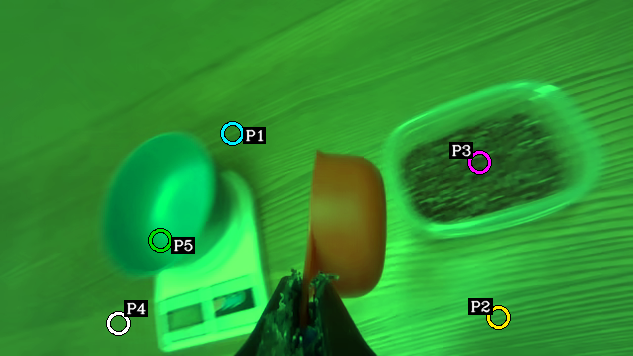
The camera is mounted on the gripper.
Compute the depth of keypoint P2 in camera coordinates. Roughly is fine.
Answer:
~29 cm.
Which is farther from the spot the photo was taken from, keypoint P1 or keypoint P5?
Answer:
Keypoint P1.
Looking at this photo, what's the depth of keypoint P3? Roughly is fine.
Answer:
~30 cm.
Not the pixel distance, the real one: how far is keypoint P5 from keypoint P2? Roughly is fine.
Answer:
~39 cm.
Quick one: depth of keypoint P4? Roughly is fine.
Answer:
~46 cm.
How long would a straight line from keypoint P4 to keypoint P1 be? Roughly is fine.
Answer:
~32 cm.
